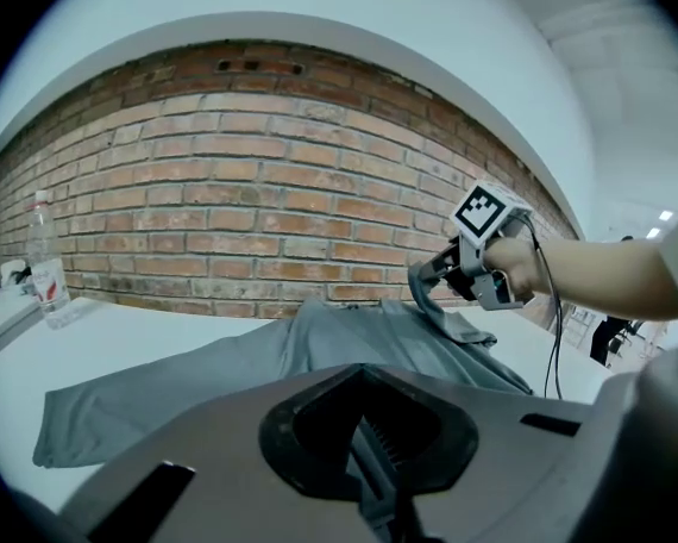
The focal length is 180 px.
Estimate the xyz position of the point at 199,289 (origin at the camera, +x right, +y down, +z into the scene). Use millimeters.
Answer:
(-372, 45, 418)

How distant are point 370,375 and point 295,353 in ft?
0.73

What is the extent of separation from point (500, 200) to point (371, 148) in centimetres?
37.3

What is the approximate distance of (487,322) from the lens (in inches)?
17.87

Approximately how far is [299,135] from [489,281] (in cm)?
48.6

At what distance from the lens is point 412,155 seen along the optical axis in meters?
0.44

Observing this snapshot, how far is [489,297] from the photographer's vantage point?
7.21 inches

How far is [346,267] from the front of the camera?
495mm

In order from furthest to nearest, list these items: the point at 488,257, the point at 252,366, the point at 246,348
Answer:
the point at 246,348 → the point at 252,366 → the point at 488,257

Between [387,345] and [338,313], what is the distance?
14.9 cm

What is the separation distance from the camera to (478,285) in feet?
0.65

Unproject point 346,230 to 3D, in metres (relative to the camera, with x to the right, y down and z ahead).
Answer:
(0.020, -0.109, 0.466)

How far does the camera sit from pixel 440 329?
0.36 meters

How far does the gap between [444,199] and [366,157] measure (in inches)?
11.27

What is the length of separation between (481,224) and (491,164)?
2.149 feet

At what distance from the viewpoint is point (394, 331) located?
1.210 feet

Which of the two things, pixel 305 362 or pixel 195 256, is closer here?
pixel 305 362

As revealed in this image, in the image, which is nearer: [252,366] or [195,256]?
[252,366]

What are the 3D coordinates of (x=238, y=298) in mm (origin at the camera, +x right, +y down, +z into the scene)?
(-269, 69, 450)

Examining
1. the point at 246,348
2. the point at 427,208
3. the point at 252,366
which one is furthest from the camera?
the point at 427,208

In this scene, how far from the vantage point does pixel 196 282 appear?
0.41 m

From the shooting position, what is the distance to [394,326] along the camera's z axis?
1.282 feet

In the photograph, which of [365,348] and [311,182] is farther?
[311,182]
